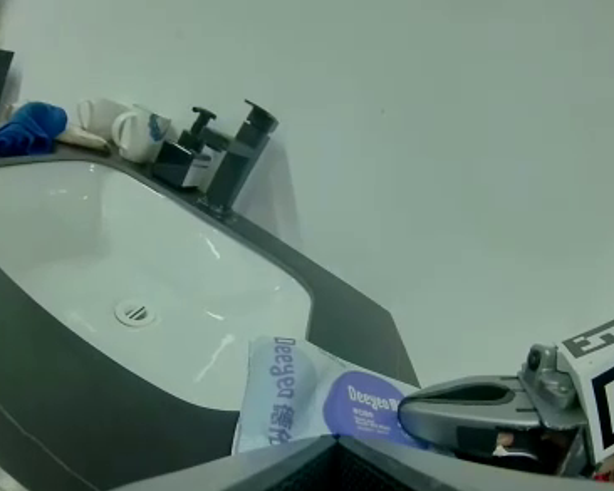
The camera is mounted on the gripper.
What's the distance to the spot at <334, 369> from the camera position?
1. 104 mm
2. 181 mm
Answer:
2
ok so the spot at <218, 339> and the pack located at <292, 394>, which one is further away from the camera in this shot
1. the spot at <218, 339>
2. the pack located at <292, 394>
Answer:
1
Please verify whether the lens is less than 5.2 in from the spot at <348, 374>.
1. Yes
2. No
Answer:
2
